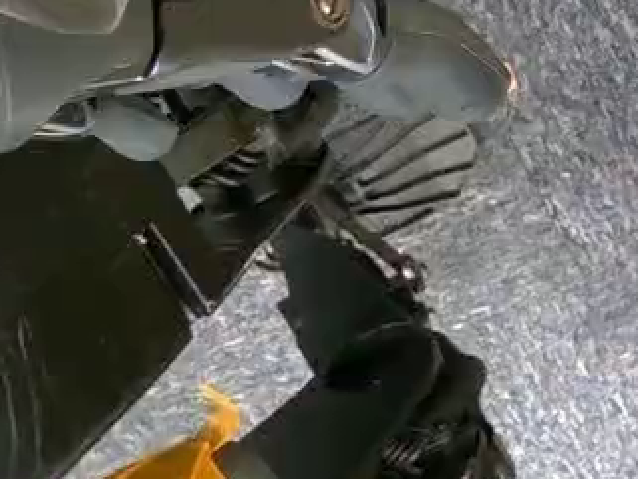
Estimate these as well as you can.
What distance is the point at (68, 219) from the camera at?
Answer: 24.7cm
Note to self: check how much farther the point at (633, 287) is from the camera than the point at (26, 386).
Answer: 56.5cm
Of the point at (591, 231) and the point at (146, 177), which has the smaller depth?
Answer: the point at (146, 177)
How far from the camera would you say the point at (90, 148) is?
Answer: 25.5cm
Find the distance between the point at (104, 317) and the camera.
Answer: 25.2cm
